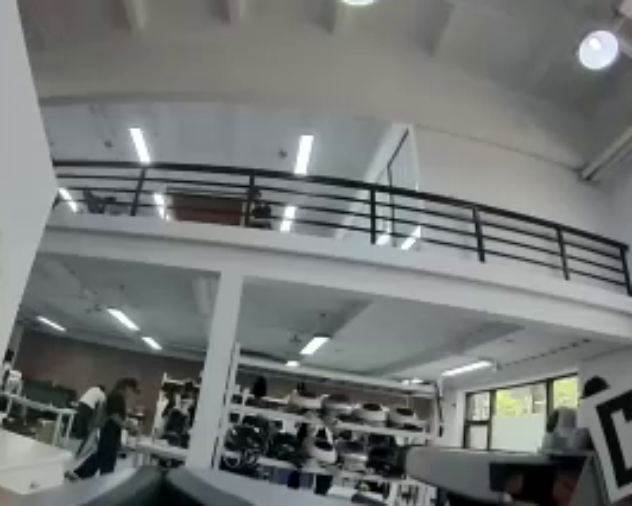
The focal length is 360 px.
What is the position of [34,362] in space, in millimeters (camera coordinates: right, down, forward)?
(-5523, 2216, 5424)

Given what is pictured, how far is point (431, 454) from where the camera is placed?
0.260m

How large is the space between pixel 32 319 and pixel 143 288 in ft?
11.719

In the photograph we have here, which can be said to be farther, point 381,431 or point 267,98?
point 267,98

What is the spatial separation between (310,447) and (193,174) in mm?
3299

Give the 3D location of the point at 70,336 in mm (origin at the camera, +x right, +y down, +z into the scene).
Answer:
(-4886, 1684, 5927)

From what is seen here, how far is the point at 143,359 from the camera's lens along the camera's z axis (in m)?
6.203

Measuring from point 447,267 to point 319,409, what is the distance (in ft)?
6.533

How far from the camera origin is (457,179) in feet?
17.548

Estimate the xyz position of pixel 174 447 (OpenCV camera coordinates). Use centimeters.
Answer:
(-167.1, 256.3, 398.5)

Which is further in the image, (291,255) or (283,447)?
(291,255)

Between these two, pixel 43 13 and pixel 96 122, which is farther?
pixel 96 122

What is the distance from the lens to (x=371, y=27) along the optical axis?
17.764ft

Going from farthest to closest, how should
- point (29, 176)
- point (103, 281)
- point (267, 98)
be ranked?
point (267, 98) > point (103, 281) > point (29, 176)

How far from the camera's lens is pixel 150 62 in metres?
4.663

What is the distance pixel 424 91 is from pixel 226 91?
2.891 m

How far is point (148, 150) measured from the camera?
599.4 cm

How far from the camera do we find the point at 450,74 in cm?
573.0

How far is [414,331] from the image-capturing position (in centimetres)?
499.9

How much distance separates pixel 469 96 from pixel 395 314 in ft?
11.945

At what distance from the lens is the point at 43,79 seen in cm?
421.9

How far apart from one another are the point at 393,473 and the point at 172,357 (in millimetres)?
4804

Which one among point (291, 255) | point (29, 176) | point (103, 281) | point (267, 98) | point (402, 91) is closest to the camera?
point (29, 176)
